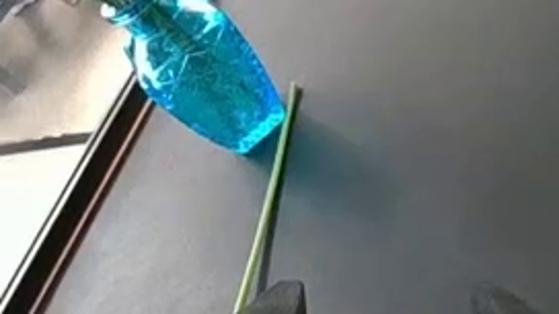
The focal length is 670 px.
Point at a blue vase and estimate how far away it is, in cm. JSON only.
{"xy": [198, 68], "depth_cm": 40.2}
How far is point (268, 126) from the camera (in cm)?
44.6
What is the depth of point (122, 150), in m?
0.555
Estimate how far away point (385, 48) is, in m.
0.438
